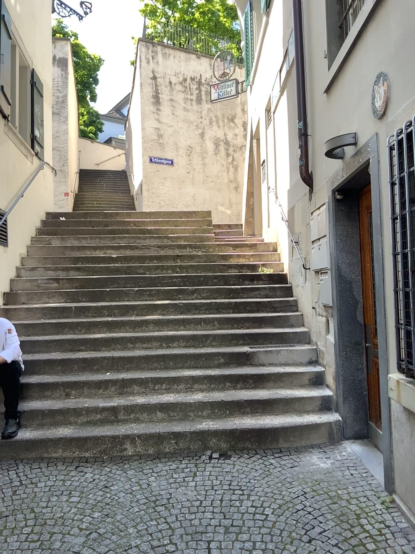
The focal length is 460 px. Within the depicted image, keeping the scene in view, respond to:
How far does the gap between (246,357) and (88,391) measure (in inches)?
63.6

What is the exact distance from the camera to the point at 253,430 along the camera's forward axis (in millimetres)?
3857

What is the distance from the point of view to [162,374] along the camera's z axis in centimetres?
456

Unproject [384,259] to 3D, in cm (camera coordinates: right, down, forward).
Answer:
(108, -10, 283)

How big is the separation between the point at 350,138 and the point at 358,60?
1.71 feet

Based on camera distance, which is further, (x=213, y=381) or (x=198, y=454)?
(x=213, y=381)

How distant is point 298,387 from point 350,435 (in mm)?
619

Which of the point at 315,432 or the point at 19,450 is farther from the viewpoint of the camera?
the point at 315,432

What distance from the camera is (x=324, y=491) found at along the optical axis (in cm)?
304

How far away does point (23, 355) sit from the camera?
472cm

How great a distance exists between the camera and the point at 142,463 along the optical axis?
3578 millimetres

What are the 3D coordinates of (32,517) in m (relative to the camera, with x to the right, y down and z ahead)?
(-1.08, 1.49, 2.84)

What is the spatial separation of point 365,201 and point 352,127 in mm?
559

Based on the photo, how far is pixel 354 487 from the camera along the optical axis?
306 centimetres

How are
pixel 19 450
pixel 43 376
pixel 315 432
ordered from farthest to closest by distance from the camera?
1. pixel 43 376
2. pixel 315 432
3. pixel 19 450

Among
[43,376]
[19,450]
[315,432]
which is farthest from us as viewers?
[43,376]

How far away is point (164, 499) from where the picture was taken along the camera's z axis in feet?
9.91

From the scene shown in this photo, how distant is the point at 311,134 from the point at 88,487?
150 inches

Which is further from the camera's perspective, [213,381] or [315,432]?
[213,381]

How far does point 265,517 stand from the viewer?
2.78 meters

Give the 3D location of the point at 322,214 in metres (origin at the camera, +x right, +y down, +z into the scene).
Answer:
(1.09, -0.59, 4.43)

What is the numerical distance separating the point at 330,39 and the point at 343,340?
260 cm

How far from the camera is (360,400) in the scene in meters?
3.96
